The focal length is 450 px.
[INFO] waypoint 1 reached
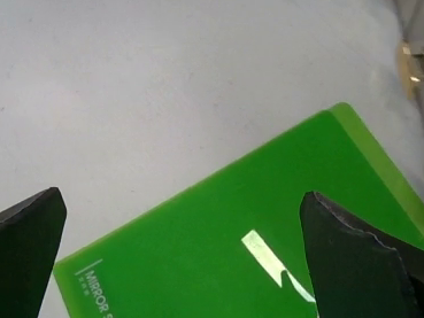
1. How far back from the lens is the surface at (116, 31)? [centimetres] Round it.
39 cm
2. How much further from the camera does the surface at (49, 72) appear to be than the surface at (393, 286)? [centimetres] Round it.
31 cm
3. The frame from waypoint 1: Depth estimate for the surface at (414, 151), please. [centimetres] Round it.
31 cm
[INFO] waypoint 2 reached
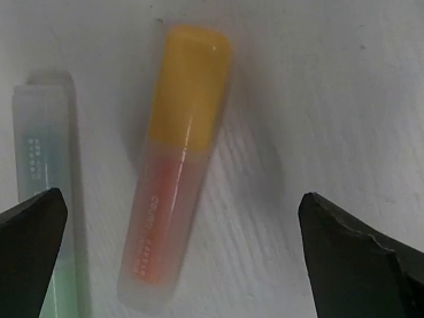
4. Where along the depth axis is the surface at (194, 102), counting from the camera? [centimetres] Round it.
15 cm
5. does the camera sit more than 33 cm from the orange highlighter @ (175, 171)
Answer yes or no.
no
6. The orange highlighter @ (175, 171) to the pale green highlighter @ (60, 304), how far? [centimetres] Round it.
9 cm
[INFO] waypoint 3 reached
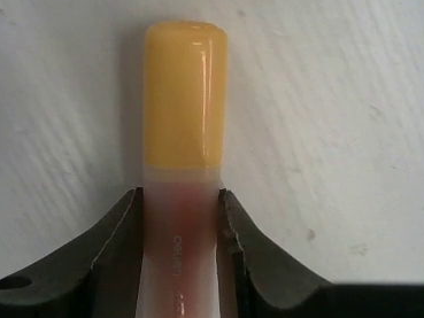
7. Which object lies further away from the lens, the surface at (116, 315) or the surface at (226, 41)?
the surface at (226, 41)
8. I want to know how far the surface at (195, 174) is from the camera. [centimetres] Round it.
13 cm
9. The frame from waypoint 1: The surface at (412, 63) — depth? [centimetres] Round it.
29 cm
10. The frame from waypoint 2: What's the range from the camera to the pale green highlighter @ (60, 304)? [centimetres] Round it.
20 cm
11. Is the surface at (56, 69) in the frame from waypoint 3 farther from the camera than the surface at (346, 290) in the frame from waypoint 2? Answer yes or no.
yes
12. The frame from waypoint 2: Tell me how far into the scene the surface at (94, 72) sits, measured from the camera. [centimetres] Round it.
18 cm
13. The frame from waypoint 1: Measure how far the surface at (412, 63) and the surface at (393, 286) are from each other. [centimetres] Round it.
24 cm
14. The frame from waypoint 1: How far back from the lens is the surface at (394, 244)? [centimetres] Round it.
10 cm
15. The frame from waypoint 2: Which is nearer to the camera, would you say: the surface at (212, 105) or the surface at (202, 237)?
the surface at (212, 105)
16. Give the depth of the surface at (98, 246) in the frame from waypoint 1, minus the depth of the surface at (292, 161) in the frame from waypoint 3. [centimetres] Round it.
18 cm
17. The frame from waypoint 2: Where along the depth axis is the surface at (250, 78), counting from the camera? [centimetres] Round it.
16 cm
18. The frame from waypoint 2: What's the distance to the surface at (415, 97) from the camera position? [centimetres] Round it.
15 cm
